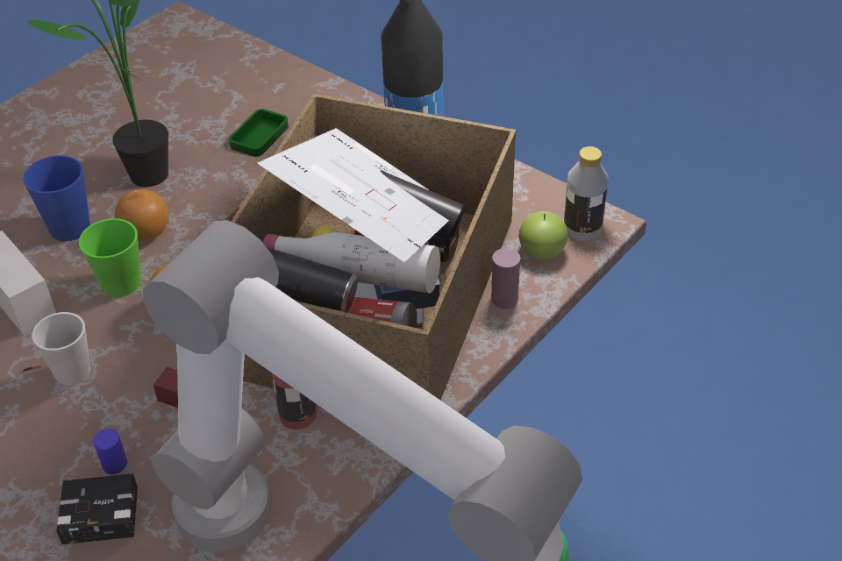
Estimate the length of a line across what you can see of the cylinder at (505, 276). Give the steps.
True size ≈ 8.6 cm
Opposite edges: (504, 308), (506, 248)
Size in the image = √((506 − 504)² + (308 − 248)²) = 60 px
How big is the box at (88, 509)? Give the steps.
True size ≈ 8.8 cm
Opposite edges: (59, 512), (135, 505)
Size in the image = √((135 − 59)² + (512 − 505)²) = 76 px
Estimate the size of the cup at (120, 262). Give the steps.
True size ≈ 10.8 cm
Opposite edges: (99, 220), (134, 290)
Size in the image = √((134 − 99)² + (290 − 220)²) = 78 px
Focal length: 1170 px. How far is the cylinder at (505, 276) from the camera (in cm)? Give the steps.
Distance from the camera = focal length × true size / size in the image = 1170 × 8.6 / 60 = 167.7 cm
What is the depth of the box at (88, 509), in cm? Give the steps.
Distance from the camera = focal length × true size / size in the image = 1170 × 8.8 / 76 = 135.5 cm
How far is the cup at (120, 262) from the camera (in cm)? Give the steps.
Distance from the camera = focal length × true size / size in the image = 1170 × 10.8 / 78 = 162.0 cm
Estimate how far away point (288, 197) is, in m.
1.656
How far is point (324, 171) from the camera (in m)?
1.481
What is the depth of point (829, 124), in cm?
333.7
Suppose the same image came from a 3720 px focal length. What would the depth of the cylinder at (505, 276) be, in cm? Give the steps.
Distance from the camera = focal length × true size / size in the image = 3720 × 8.6 / 60 = 533.2 cm
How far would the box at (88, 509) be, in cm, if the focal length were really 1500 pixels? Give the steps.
Distance from the camera = focal length × true size / size in the image = 1500 × 8.8 / 76 = 173.7 cm
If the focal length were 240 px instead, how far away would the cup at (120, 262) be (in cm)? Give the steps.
Distance from the camera = focal length × true size / size in the image = 240 × 10.8 / 78 = 33.2 cm
